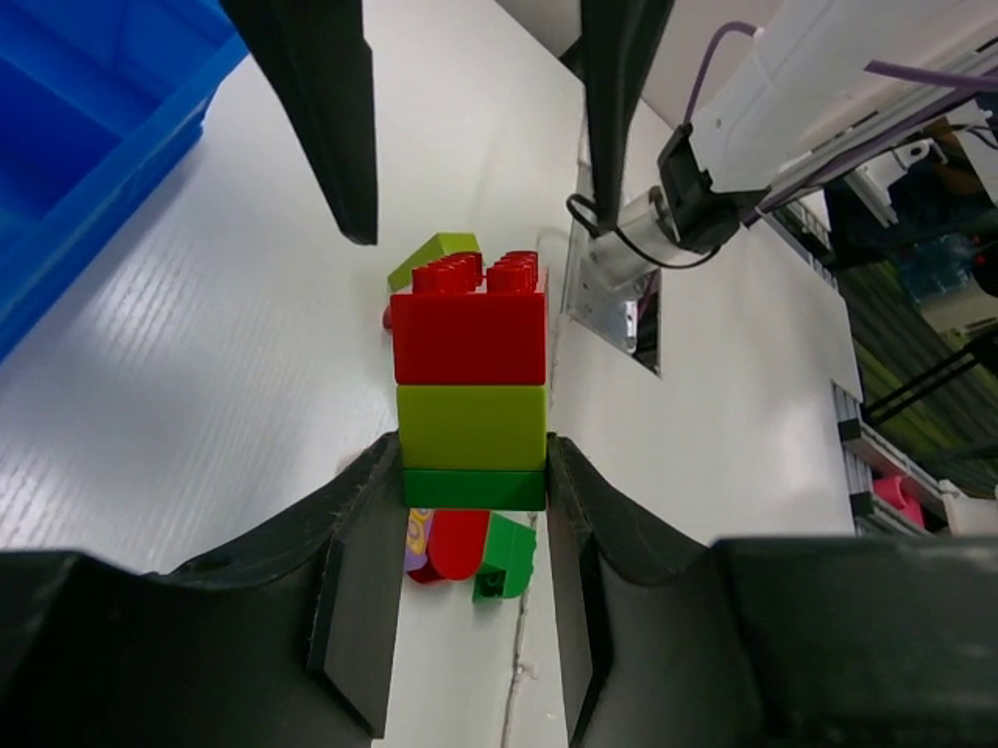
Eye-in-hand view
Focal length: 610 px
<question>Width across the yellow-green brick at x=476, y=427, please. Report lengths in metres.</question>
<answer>~0.018 m</answer>
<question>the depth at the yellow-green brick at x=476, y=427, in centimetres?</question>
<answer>~13.1 cm</answer>
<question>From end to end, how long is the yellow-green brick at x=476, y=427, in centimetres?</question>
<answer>~3.1 cm</answer>
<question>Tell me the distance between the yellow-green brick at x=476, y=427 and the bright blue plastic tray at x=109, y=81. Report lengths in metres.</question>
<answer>~0.351 m</answer>
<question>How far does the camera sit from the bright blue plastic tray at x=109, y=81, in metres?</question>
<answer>~0.342 m</answer>
